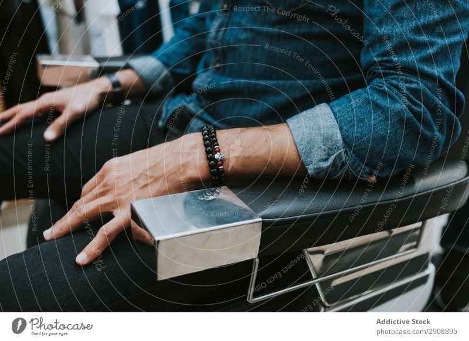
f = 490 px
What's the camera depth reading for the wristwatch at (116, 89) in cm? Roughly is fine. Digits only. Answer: 84
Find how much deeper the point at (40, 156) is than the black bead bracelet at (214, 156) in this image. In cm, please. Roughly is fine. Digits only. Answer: 19
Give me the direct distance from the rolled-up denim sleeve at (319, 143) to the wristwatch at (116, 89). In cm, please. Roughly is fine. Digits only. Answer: 43
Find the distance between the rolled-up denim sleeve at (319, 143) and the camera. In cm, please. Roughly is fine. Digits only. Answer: 56
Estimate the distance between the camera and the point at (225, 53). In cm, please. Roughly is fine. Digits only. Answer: 72
